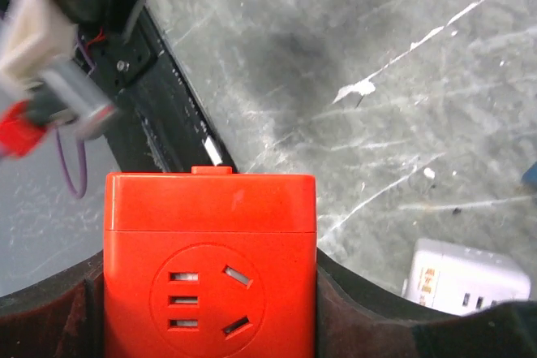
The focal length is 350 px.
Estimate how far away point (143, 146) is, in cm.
37.8
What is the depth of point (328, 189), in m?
0.29
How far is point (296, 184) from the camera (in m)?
0.09
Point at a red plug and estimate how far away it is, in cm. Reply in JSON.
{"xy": [17, 134], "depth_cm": 15.4}
